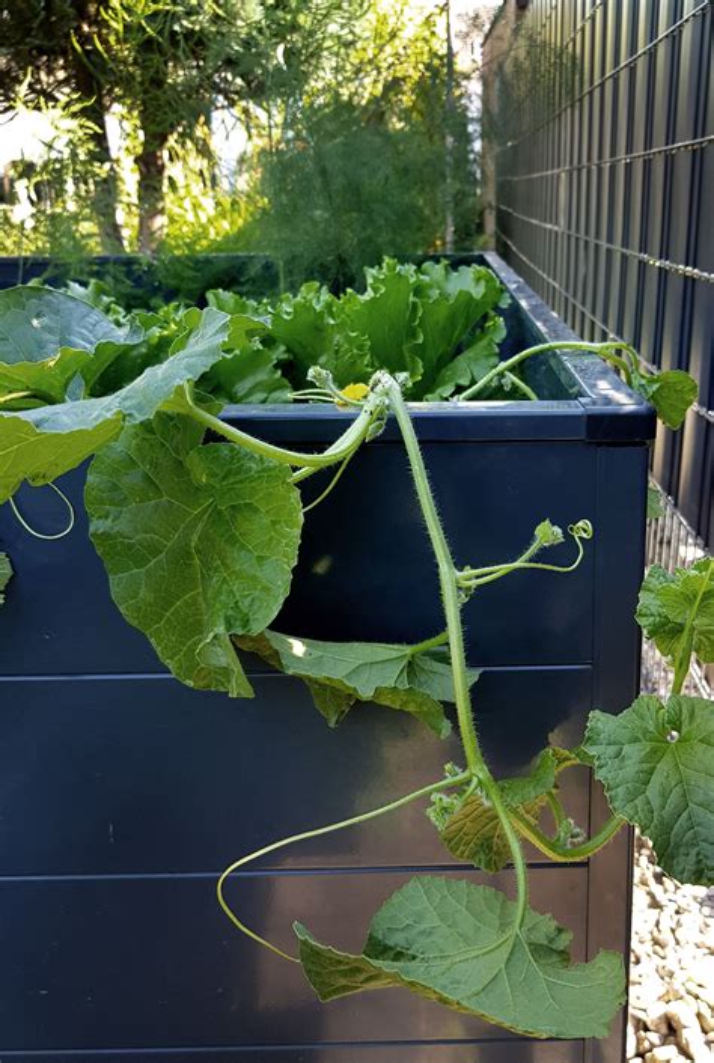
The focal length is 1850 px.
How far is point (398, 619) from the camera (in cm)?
115.0
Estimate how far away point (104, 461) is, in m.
1.043
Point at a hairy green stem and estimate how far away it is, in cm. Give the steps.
Location: (457, 648)
Endpoints: (393, 381), (515, 932)
Apparent size = √((515 - 393)² + (932 - 381)²) = 564 px
Real size ≈ 30.9 cm
Depth = focal length × real size / apparent size = 1850 × 30.9 / 564 = 101.4 cm
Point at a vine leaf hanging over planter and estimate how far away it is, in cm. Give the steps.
Location: (473, 961)
Endpoints: (295, 925), (624, 991)
Apparent size = √((624 - 295)² + (991 - 925)²) = 336 px
Real size ≈ 18.0 cm
Depth = focal length × real size / apparent size = 1850 × 18.0 / 336 = 99.1 cm
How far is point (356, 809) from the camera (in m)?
1.201
